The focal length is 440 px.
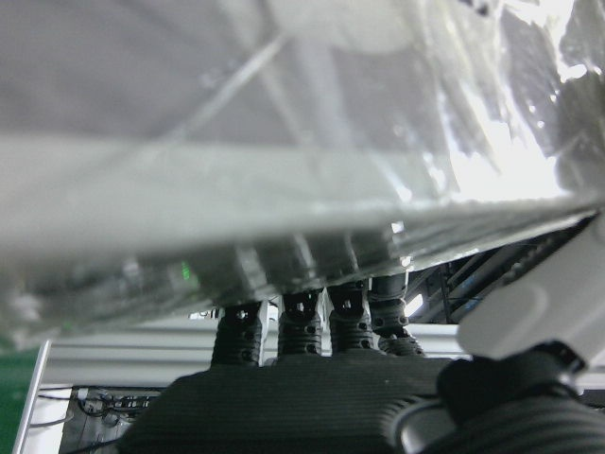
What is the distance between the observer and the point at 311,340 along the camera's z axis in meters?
0.16

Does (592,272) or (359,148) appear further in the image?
(359,148)

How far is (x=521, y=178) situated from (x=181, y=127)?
0.11 m

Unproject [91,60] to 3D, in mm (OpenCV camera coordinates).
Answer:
(-66, -53, 137)

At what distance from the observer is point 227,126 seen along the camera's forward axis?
5.13 inches

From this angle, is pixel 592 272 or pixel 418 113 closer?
pixel 592 272

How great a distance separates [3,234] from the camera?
4.04 inches

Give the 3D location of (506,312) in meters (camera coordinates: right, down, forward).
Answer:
(0.039, 0.016, 0.085)

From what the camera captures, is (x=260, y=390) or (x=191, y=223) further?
(x=191, y=223)

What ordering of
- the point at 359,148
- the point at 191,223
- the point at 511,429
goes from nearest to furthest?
the point at 511,429 < the point at 191,223 < the point at 359,148

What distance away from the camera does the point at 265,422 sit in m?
0.09

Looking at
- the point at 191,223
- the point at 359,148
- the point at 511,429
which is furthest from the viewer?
the point at 359,148

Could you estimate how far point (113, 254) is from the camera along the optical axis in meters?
0.11

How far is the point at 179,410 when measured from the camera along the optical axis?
0.09 meters

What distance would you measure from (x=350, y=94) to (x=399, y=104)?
1.7cm

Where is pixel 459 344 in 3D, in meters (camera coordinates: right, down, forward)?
(0.030, 0.022, 0.085)

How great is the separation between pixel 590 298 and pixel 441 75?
0.332 feet

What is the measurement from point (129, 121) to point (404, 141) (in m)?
0.08

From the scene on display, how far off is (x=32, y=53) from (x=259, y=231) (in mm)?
89

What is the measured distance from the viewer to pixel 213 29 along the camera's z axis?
14.2 cm

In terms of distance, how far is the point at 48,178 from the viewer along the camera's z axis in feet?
0.36

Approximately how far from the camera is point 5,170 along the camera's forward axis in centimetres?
10.8
